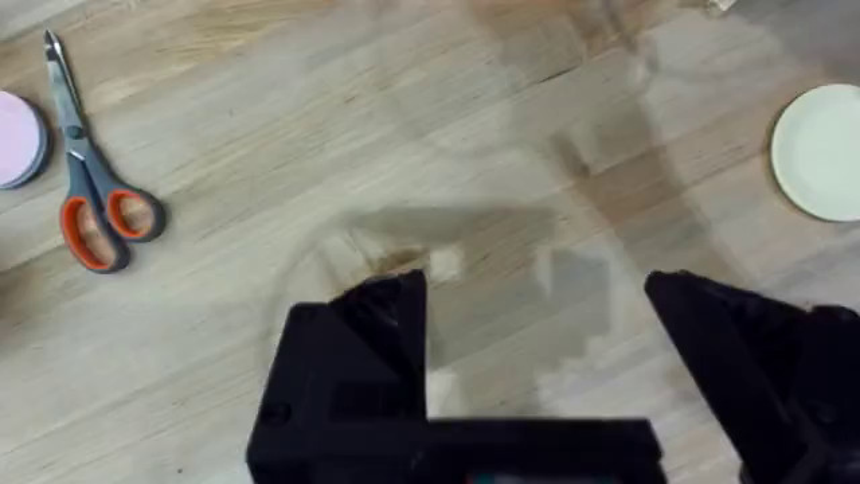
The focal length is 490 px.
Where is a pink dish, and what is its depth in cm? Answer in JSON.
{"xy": [20, 141], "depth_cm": 40.1}
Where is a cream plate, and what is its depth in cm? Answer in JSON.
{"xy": [820, 152], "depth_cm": 40.8}
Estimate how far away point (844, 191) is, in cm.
40.8
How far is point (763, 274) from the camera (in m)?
0.409
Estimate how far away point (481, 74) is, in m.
0.416
